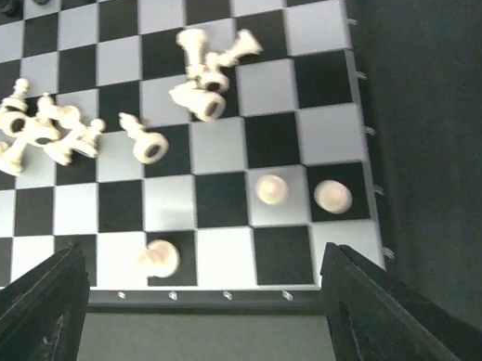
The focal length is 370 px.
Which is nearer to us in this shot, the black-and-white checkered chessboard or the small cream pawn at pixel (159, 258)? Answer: The small cream pawn.
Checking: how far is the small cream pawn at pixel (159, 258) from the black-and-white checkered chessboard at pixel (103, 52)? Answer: 6 in.
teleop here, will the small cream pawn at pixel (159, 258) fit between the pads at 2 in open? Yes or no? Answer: Yes.
